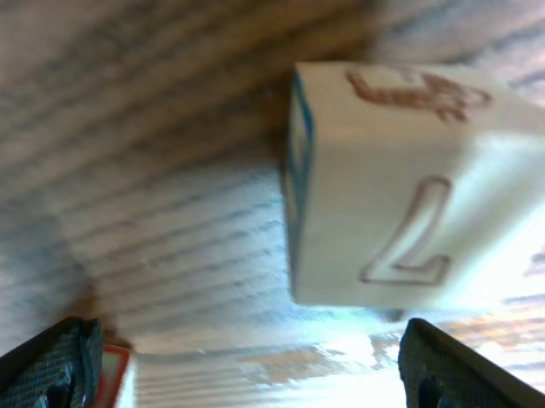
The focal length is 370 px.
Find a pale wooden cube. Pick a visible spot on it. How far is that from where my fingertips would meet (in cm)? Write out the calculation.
Where the fingertips would meet: at (232, 339), depth ≈ 9.5 cm
Pale wooden cube: at (435, 164), depth ≈ 4.1 cm
Forward = object depth − fingertip depth = 4.1 − 9.5 = -5.4 cm
Right of the fingertips ≈ 2.3 cm
Down from the fingertips ≈ -3.9 cm
Total distance = √(forward² + right² + down²) = √((-5.4)² + 2.3² + (-3.9)²) = 7.0 cm
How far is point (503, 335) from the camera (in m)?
0.10
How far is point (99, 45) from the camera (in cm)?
6.5
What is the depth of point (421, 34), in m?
0.06
